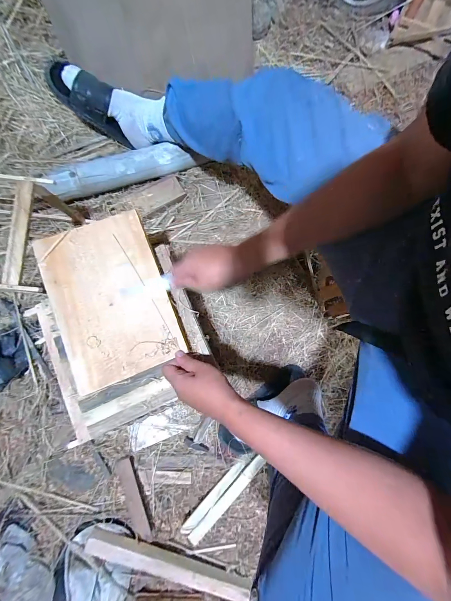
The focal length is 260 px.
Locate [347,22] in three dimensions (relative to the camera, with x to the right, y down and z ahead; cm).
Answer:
(42.1, -96.4, 90.9)

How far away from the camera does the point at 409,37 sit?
0.861m

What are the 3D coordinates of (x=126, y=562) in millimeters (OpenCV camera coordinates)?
(-237, 627, 628)

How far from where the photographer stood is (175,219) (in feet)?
2.471

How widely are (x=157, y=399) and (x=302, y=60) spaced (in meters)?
1.107

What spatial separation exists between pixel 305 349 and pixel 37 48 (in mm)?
1070

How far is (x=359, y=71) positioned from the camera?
86.0 centimetres

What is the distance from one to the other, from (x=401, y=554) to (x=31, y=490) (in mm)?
808

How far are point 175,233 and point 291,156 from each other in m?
0.382

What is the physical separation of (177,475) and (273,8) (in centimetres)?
150.8

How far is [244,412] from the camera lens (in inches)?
13.47

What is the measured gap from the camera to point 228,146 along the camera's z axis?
1.733 ft

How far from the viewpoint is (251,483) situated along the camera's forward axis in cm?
69.9

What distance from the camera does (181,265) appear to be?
1.458ft

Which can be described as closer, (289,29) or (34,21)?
(34,21)

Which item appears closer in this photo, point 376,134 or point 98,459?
point 376,134

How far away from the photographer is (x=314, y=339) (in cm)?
73.1

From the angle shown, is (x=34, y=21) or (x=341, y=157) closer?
(x=341, y=157)

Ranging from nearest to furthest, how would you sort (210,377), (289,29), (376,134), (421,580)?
(421,580)
(210,377)
(376,134)
(289,29)

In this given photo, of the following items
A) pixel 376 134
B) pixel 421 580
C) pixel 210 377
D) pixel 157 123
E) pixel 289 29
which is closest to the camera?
pixel 421 580

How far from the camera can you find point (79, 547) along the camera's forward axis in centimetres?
61.8

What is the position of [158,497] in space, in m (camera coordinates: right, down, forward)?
(-0.174, 0.511, 0.679)

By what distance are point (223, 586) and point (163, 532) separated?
196 mm
